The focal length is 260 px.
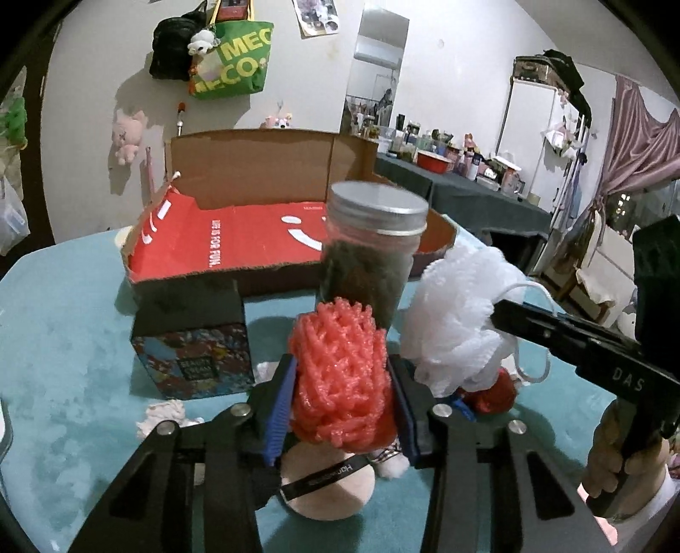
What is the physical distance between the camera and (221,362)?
0.449ft

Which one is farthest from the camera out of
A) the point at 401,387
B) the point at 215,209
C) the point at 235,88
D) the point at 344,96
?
the point at 344,96

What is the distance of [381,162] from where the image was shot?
1.05 m

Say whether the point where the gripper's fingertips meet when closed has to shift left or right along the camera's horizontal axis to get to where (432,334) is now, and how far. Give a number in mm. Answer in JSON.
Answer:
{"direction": "right", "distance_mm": 48}

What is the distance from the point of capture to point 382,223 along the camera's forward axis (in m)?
0.12

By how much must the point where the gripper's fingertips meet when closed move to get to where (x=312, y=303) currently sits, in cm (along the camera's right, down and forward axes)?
(-2.6, -2.7, 11.7)

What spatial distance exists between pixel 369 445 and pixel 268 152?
43.1 cm

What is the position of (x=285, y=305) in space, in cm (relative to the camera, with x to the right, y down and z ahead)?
(-5.1, 0.9, 23.9)

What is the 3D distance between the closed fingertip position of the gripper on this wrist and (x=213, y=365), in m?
0.07

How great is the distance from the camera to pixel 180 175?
332mm

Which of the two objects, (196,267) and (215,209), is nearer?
(196,267)

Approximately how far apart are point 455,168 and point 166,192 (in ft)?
4.77

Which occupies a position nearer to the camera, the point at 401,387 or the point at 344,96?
the point at 401,387

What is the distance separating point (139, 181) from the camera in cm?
91.5

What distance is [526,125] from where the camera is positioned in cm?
122.0

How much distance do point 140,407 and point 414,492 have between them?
0.614ft

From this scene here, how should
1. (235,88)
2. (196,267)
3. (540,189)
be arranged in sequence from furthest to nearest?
(540,189) > (235,88) > (196,267)

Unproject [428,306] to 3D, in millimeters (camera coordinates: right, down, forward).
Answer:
(47, 6, 134)

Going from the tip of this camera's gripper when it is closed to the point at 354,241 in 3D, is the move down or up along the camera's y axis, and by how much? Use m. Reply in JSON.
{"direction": "up", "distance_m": 0.062}

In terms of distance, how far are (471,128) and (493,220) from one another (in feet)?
3.05

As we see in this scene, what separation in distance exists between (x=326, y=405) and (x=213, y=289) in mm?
97

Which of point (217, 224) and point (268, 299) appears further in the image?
point (217, 224)

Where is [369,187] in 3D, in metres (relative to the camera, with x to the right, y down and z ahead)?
(0.017, -0.064, 0.146)

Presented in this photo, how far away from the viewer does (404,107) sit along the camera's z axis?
118.6cm

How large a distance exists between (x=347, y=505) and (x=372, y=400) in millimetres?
70

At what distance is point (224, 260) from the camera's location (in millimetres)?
276

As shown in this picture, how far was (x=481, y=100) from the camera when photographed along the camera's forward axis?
1259 mm
